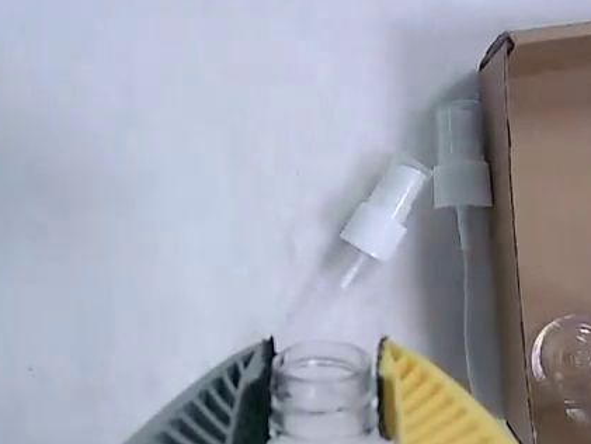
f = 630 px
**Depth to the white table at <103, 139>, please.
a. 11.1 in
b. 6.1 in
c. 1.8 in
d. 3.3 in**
a. 11.1 in

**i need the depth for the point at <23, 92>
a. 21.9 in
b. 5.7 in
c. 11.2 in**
c. 11.2 in

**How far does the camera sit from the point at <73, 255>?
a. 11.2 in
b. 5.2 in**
a. 11.2 in

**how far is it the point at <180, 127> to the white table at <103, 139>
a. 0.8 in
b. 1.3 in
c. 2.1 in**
b. 1.3 in

